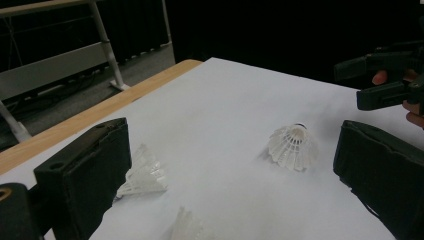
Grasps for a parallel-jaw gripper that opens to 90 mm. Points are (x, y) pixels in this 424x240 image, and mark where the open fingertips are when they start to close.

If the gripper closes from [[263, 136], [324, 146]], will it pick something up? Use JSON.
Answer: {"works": true}

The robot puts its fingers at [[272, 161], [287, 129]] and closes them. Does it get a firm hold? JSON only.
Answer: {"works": true}

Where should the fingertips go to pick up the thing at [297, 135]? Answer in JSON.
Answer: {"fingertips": [[264, 138], [322, 150]]}

